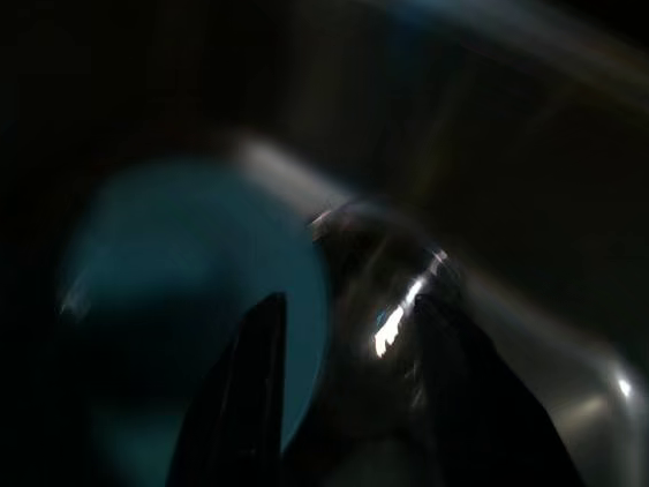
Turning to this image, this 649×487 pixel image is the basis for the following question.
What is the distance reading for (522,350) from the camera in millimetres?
345

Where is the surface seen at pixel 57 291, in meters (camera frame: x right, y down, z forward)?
(-0.160, 0.029, 0.273)

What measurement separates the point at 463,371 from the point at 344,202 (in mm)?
291

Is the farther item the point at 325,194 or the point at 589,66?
the point at 325,194

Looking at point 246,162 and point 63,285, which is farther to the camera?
point 246,162

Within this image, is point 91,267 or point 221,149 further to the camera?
point 221,149

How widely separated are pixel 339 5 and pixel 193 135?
0.513ft

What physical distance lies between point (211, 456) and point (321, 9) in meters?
0.293

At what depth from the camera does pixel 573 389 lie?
1.094 feet

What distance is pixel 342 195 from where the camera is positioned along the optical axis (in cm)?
37.1

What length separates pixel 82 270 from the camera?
0.911 ft

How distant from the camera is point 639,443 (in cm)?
31.2

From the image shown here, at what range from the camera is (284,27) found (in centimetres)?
31.3

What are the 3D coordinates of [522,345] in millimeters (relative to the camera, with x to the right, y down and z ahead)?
(146, 75, 346)

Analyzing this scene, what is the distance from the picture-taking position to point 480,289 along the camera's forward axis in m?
0.352

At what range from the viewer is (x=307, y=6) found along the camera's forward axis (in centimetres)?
29.9

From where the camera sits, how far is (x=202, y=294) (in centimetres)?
27.3

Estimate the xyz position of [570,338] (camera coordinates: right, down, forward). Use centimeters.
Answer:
(18.1, 7.0, 34.6)

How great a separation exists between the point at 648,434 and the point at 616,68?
23.5 centimetres

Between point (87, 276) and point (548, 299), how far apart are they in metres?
0.317
